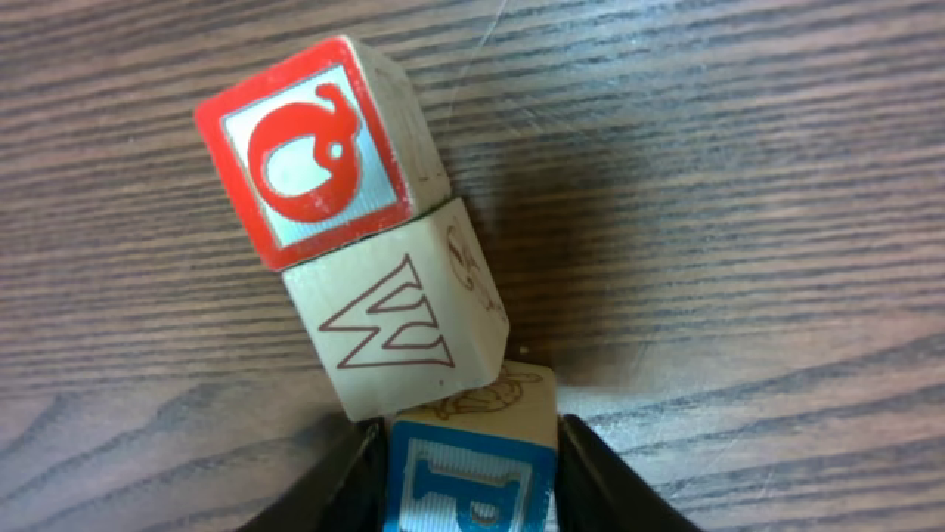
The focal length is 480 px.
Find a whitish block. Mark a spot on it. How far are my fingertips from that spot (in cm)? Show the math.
Where the fingertips would meet: pixel (467, 439), depth ≈ 9.5 cm
Whitish block: pixel (394, 297), depth ≈ 8.0 cm
Forward = object depth − fingertip depth = 8.0 − 9.5 = -1.5 cm
Right of the fingertips ≈ -1.2 cm
Down from the fingertips ≈ -2.9 cm
Distance = √(forward² + right² + down²) = √((-1.5)² + (-1.2)² + (-2.9)²) = 3.5 cm
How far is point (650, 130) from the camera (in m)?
0.10
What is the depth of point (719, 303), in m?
0.10
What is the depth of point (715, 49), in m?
0.09
